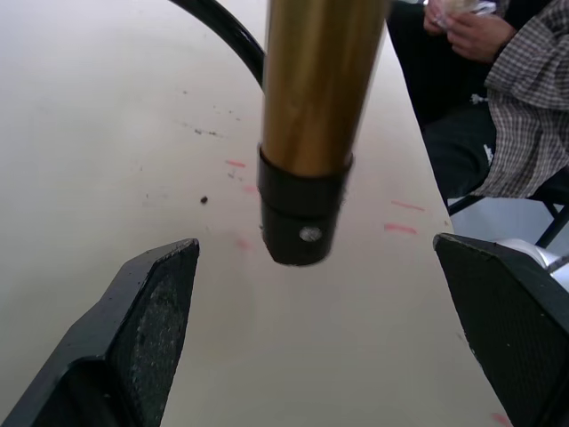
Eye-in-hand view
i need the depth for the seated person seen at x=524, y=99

0.724 metres

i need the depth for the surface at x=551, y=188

0.805 metres

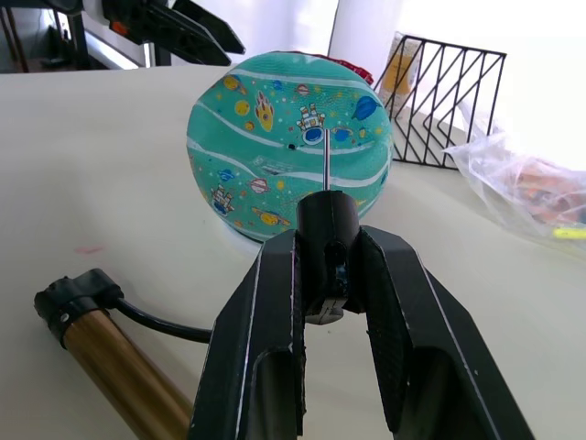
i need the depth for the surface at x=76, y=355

0.201 metres

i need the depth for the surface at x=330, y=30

0.941 metres

